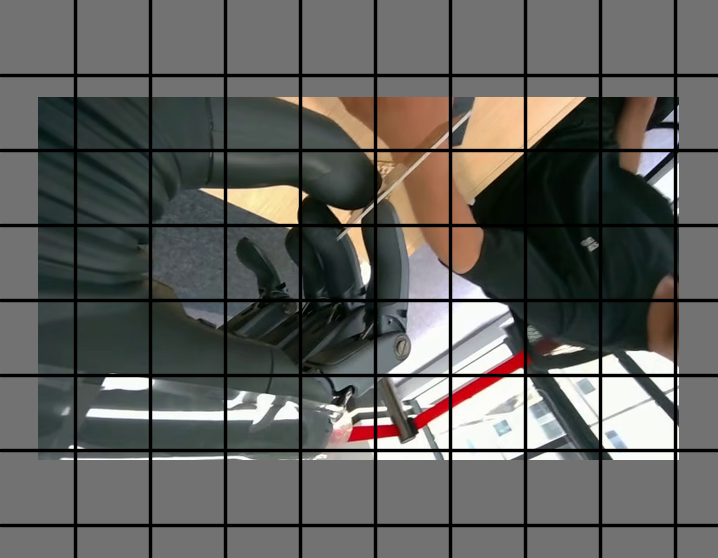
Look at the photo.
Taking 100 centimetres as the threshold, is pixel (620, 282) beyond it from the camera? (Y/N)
N

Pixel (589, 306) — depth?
53 centimetres

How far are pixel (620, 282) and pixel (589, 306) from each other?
6 centimetres

